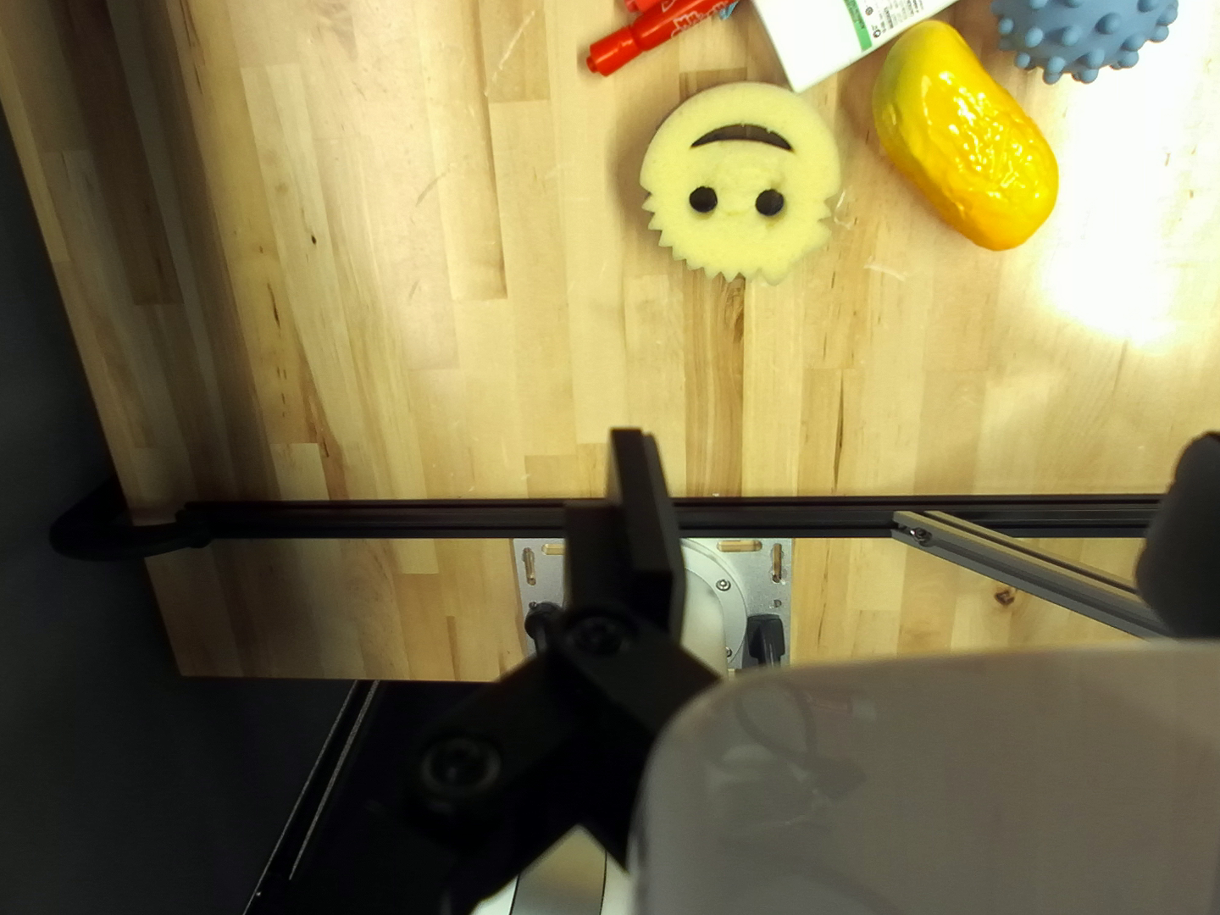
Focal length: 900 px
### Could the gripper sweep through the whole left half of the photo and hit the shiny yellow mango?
no

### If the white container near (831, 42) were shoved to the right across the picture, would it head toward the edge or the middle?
the edge

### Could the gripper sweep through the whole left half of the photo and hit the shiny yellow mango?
no

